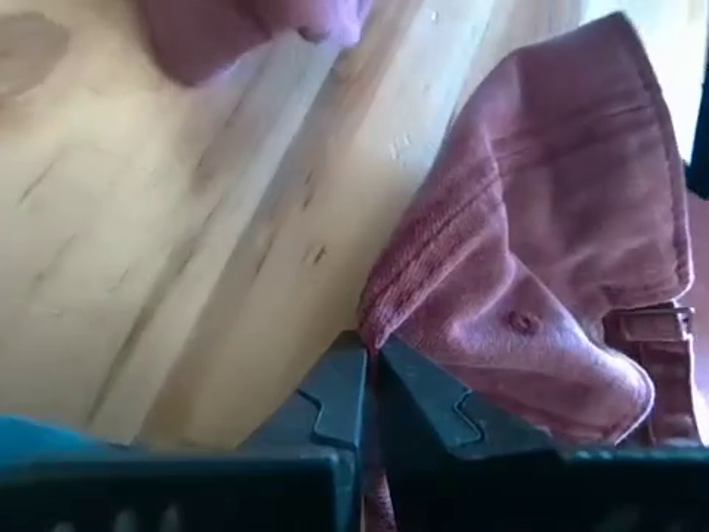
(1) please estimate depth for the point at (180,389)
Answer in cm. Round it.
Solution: About 10cm.
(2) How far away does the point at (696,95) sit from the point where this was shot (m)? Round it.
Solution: Somewhere near 0.24m.
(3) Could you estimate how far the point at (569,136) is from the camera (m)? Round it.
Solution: Its depth is about 0.14m.
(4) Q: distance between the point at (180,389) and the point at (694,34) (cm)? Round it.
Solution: 29cm or so.
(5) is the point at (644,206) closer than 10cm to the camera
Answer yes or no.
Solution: no
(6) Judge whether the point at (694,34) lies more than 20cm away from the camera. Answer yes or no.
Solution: yes
